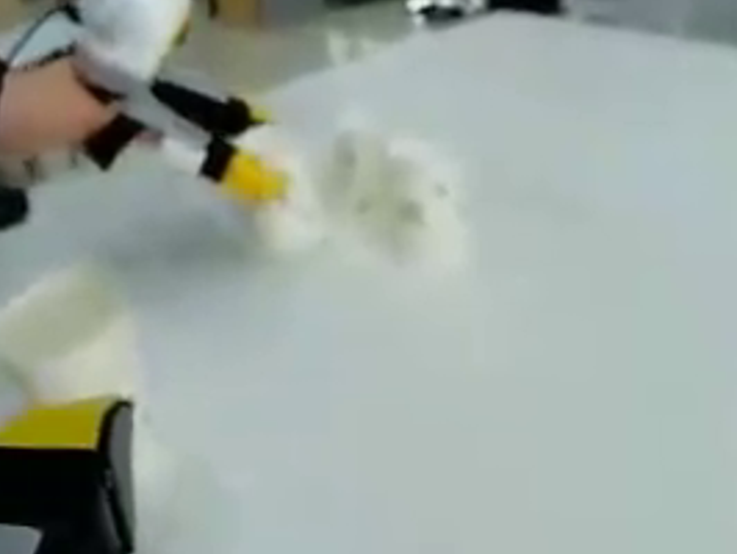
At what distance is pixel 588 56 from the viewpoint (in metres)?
0.895

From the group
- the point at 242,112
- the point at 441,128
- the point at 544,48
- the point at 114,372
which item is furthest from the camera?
the point at 544,48

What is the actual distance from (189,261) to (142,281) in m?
0.045

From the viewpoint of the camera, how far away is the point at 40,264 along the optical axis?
504 mm

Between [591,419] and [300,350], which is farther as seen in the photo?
[300,350]

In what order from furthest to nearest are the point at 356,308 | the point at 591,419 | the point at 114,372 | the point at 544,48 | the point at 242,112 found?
the point at 544,48 → the point at 242,112 → the point at 356,308 → the point at 591,419 → the point at 114,372

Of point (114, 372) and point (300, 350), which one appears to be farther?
point (300, 350)

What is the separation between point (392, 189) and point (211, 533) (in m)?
0.267

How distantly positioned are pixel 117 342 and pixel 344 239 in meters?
0.265

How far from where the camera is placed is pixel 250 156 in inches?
16.16

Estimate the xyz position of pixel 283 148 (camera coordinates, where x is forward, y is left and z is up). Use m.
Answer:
(0.450, 0.067, 0.099)

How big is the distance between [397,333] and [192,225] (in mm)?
253

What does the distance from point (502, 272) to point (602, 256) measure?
81 mm

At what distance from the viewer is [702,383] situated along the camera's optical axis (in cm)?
31.0

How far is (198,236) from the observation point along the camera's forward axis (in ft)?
1.713

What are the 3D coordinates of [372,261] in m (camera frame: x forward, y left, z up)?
(0.464, -0.003, 0.012)

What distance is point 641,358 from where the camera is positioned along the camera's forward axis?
0.337 meters

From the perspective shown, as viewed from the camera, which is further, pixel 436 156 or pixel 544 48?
pixel 544 48

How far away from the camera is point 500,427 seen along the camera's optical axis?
0.315 metres

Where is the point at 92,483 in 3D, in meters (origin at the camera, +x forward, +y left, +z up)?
(0.089, 0.047, -0.037)

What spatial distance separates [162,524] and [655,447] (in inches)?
10.31

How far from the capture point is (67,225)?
56.5 cm

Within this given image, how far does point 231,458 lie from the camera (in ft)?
1.042
